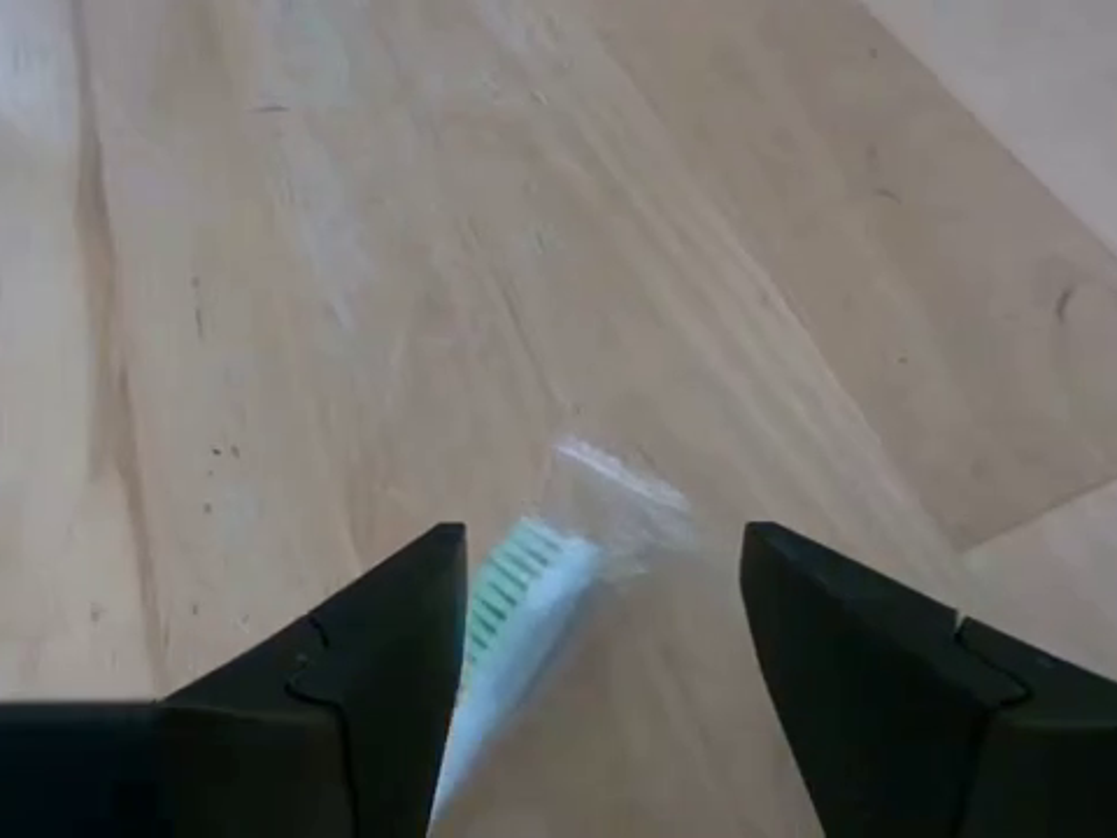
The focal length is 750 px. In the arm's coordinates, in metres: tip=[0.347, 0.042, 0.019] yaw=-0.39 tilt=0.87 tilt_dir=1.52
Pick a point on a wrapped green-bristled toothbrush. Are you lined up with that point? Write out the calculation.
Wrapped green-bristled toothbrush: pixel (529, 580)
Where the gripper would land, going straight down: (637, 582)
Offset right in the picture ~ -0.016 m
Offset up in the picture ~ -0.001 m
Picture right, in the arm's axes = (cos(yaw), sin(yaw)) = (cos(-0.39), sin(-0.39)) = (0.925, -0.380)
Picture up, in the arm's axes = (-sin(yaw), cos(yaw)) = (0.380, 0.925)
Move = offset right * picture right + offset up * picture up = -0.016 * (0.925, -0.380) + (-0.001) * (0.380, 0.925) = (-0.015, 0.005) m
New position = tip + move = (0.347, 0.042) + (-0.015, 0.005) = (0.332, 0.047) m
Distance to move = sqrt((-0.015)**2 + 0.005**2) = 0.016 m
Lined up (within 0.02 m)? 0.016 < 0.02, so yes
